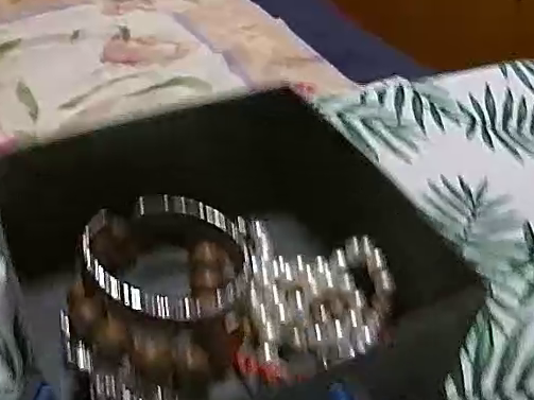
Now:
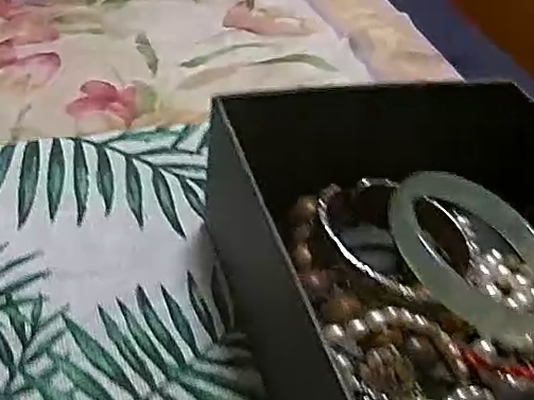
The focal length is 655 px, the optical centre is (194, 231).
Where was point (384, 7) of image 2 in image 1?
[260, 17]
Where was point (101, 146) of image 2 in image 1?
out of view
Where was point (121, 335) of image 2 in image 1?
out of view
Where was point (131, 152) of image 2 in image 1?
out of view
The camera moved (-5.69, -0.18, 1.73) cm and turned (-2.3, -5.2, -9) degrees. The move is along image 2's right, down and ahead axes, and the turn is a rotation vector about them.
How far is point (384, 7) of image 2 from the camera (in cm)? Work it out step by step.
In image 1: (260, 17)
Lens distortion: too large to triangulate
Depth ≈ 110.2 cm
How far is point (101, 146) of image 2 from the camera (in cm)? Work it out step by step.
In image 1: out of view, so can't triangulate
Depth ≈ 28.2 cm
